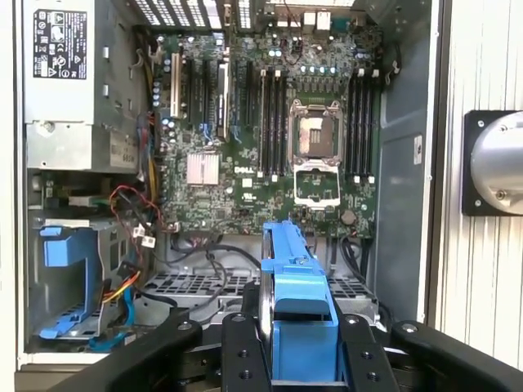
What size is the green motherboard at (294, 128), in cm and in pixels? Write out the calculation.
Physical size: about 31.3 cm
Edge pixels: (157, 125), (377, 131)
Size in the image = sqrt((377 - 157)^2 + (131 - 125)^2) = 220 px
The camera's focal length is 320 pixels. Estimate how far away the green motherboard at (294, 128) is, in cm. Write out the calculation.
Distance = focal length * physical size / size in the image = 320 * 31.3 / 220 = 45.5 cm
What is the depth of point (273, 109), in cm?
45.0
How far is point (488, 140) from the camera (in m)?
0.457
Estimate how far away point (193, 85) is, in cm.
44.7
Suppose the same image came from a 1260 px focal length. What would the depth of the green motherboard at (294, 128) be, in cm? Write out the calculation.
Distance = focal length * physical size / size in the image = 1260 * 31.3 / 220 = 179.3 cm
